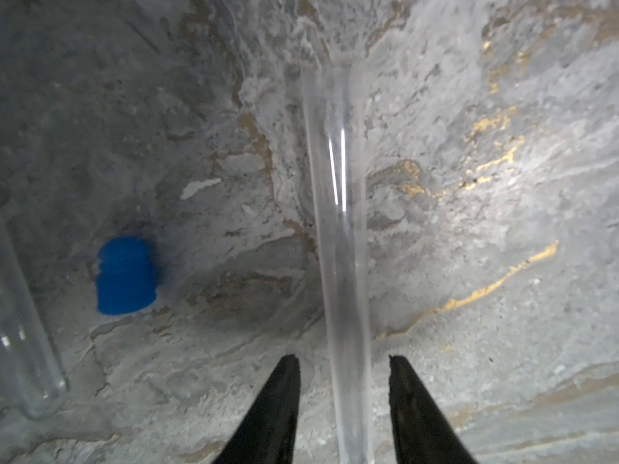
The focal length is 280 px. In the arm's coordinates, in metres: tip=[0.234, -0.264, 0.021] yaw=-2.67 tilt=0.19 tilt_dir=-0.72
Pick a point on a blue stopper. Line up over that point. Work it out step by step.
Blue stopper: at (127, 279)
Spot straight below the gripper: (348, 349)
Gap right in the picture ≈ -0.070 m
Gap up in the picture ≈ 0.031 m
Picture right, in the arm's axes = (cos(yaw), sin(yaw)) = (cos(-2.67), sin(-2.67)) = (-0.891, -0.454)
Picture up, in the arm's axes = (-sin(yaw), cos(yaw)) = (0.454, -0.891)
Move = gap right × picture right + gap up × picture up = -0.070 × (-0.891, -0.454) + 0.031 × (0.454, -0.891) = (0.076, 0.004) m
Target = tip + move = (0.234, -0.264) + (0.076, 0.004) = (0.310, -0.260) m
Length of the move = √(0.076² + 0.004²) = 0.076 m
Lined up to begin with (within 0.02 m)? 0.076 ≥ 0.02, so no
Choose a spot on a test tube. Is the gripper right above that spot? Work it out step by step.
Test tube: at (332, 112)
Spot straight below the gripper: (348, 349)
Gap right in the picture ≈ -0.003 m
Gap up in the picture ≈ 0.079 m
Picture right, in the arm's axes = (cos(yaw), sin(yaw)) = (cos(-2.67), sin(-2.67)) = (-0.891, -0.454)
Picture up, in the arm's axes = (-sin(yaw), cos(yaw)) = (0.454, -0.891)
Move = gap right × picture right + gap up × picture up = -0.003 × (-0.891, -0.454) + 0.079 × (0.454, -0.891) = (0.039, -0.069) m
Target = tip + move = (0.234, -0.264) + (0.039, -0.069) = (0.273, -0.333) m
Length of the move = √(0.039² + (-0.069)²) = 0.079 m
Lined up (within 0.02 m)? 0.079 ≥ 0.02, so no
